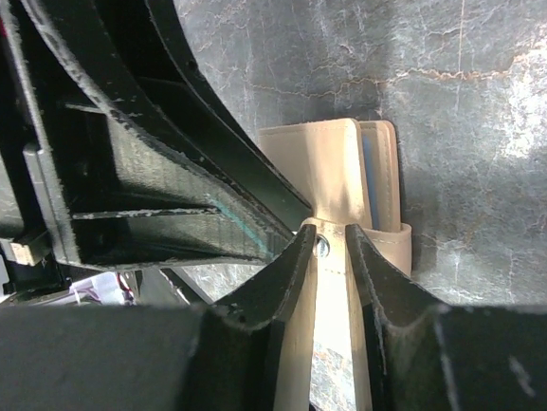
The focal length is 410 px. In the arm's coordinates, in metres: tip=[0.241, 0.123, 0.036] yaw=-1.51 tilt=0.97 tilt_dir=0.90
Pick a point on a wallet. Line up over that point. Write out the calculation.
Wallet: pixel (335, 155)
Where the gripper would land: (373, 216)
Offset right in the picture ≈ -0.012 m
Offset up in the picture ≈ 0.024 m
Picture right, in the arm's axes = (cos(yaw), sin(yaw)) = (cos(-1.51), sin(-1.51)) = (0.061, -0.998)
Picture up, in the arm's axes = (-sin(yaw), cos(yaw)) = (0.998, 0.061)
Move = offset right * picture right + offset up * picture up = -0.012 * (0.061, -0.998) + 0.024 * (0.998, 0.061) = (0.023, 0.013) m
Goal = tip + move = (0.241, 0.123) + (0.023, 0.013) = (0.264, 0.136) m
Length of the move = sqrt(0.023^2 + 0.013^2) = 0.026 m
Lined up before the move (within 0.02 m)? 0.026 >= 0.02, so no
